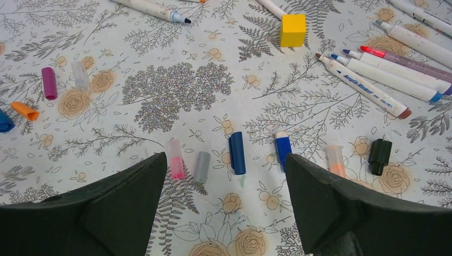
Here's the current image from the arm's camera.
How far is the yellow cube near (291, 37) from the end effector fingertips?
17.9 cm
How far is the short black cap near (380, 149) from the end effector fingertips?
15.7 cm
